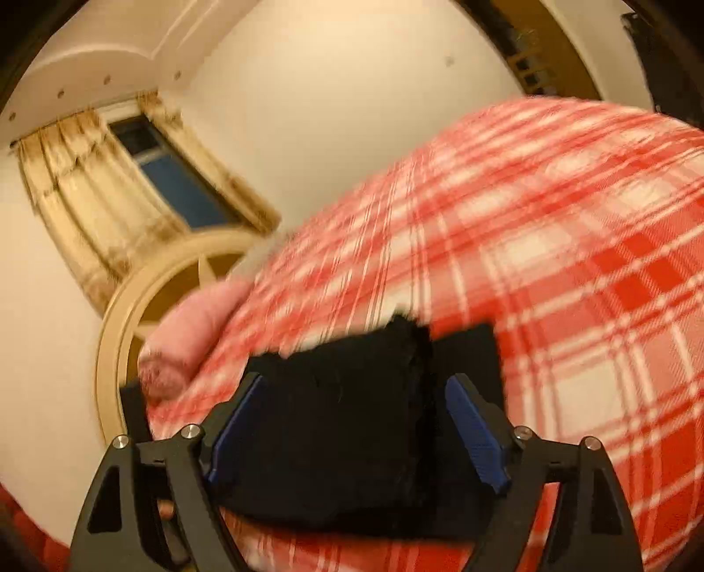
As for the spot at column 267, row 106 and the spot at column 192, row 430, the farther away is the spot at column 267, row 106.
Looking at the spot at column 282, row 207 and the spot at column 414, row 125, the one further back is the spot at column 282, row 207.
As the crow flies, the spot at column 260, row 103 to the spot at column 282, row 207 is 0.8 m.
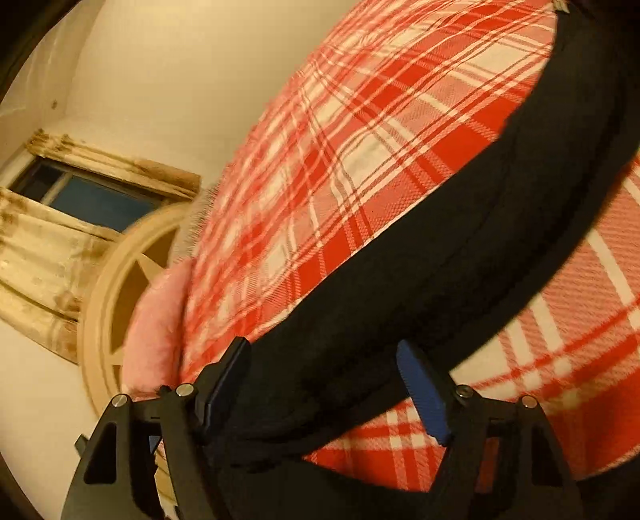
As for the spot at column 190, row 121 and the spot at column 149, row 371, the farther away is the spot at column 190, row 121.
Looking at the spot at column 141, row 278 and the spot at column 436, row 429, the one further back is the spot at column 141, row 278.
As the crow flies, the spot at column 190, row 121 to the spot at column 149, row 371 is 1.5 m.
